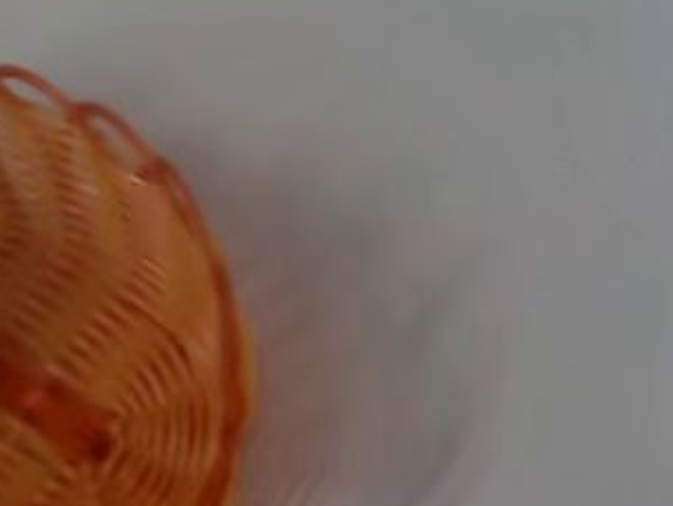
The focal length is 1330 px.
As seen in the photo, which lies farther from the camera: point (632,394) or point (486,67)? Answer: point (486,67)
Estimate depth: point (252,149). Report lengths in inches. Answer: 15.4
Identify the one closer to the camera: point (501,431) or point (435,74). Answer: point (501,431)
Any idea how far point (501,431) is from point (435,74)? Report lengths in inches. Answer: 4.3
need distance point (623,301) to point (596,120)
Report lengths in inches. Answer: 2.1
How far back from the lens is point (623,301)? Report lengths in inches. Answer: 12.9
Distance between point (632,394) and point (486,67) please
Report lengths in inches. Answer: 4.2
